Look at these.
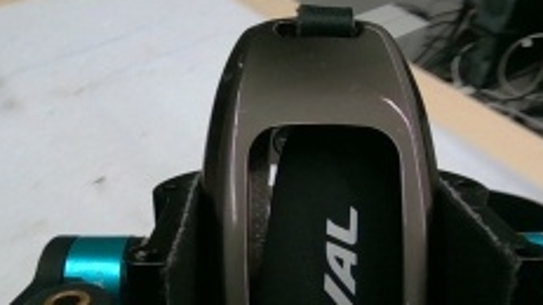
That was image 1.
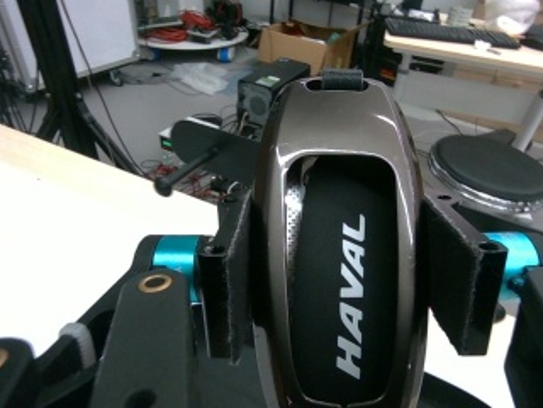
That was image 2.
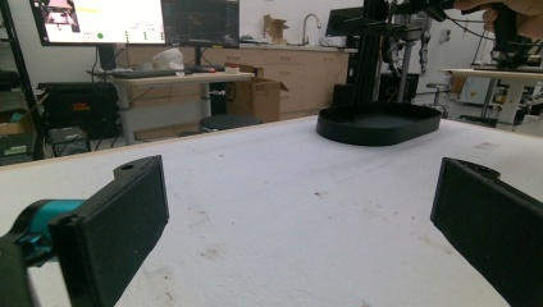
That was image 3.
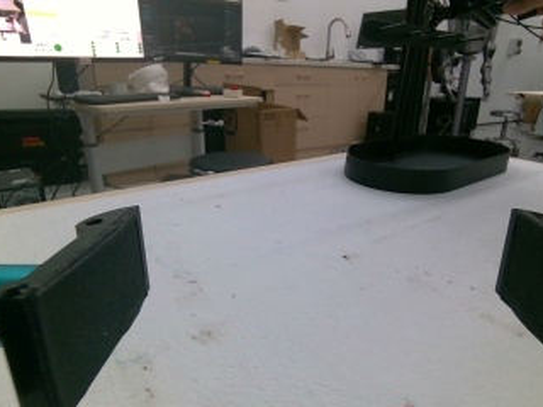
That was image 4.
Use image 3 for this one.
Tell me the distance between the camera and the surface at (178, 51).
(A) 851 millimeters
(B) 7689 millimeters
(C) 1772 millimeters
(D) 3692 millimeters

(C) 1772 millimeters

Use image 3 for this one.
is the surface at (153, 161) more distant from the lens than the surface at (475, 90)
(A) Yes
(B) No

(B) No

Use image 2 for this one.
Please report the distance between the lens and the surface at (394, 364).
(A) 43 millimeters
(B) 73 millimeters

(B) 73 millimeters

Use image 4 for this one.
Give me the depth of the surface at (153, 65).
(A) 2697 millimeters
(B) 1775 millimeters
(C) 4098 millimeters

(B) 1775 millimeters

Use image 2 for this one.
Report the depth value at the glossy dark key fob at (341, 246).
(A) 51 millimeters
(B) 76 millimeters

(B) 76 millimeters

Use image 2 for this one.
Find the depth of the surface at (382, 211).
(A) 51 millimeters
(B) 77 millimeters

(B) 77 millimeters

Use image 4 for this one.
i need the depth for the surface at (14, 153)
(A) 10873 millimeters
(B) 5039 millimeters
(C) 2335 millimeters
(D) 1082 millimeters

(C) 2335 millimeters

